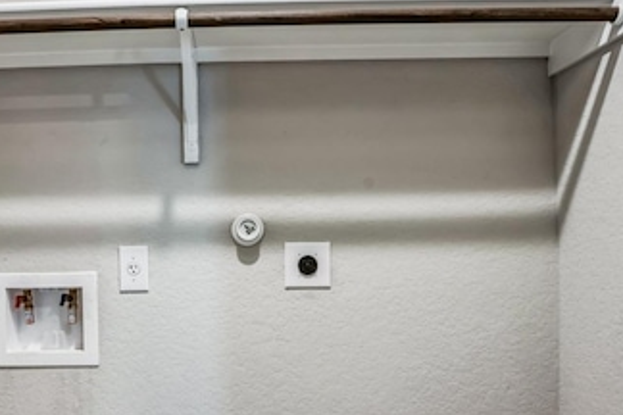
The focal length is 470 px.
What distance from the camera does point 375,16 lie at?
1.12 m

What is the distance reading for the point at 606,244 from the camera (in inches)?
49.3

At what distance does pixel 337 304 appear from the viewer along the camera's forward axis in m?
1.30

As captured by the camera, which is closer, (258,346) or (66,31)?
(66,31)

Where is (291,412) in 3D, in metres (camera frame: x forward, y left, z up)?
(1.24, 0.06, -0.57)

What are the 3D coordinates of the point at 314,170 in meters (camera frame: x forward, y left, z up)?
(1.34, 0.01, 0.09)

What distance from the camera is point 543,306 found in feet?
4.61

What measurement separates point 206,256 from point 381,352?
1.80ft

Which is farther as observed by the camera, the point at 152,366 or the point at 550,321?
the point at 550,321

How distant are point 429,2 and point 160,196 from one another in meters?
0.78

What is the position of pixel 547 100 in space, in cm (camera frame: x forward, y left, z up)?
(148, -61, 27)

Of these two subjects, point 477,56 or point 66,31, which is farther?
point 477,56

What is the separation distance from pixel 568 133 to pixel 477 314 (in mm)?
517

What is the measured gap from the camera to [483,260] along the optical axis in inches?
54.8

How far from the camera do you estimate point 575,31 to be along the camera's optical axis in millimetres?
1351

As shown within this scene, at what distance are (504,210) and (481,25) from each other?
0.47 metres

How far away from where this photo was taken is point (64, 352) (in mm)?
1151

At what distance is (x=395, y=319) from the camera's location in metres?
1.32

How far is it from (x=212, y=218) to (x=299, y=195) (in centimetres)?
25

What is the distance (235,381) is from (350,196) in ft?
1.96

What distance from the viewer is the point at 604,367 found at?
1226 mm
